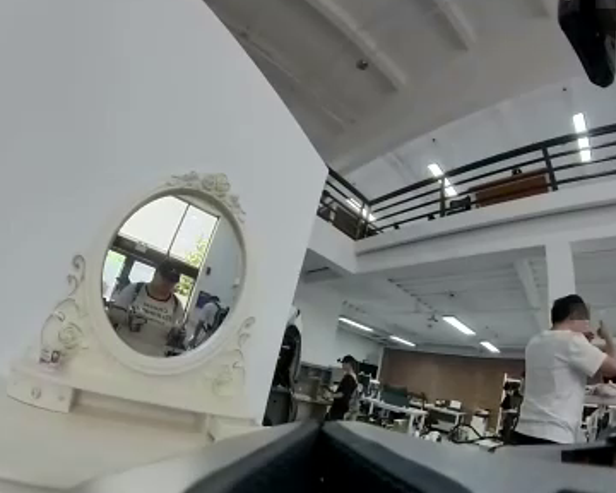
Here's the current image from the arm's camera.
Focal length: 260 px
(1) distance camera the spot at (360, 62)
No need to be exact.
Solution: 402 centimeters.
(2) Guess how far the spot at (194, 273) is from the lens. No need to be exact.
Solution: 87 centimeters.
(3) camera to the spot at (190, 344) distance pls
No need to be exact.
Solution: 79 centimeters.
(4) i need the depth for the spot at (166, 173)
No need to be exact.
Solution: 83 centimeters.
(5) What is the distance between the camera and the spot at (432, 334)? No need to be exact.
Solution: 527 centimeters.
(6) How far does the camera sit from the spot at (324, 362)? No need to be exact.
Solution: 475 centimeters.
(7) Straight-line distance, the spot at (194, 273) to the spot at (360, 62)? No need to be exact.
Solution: 470 centimeters.
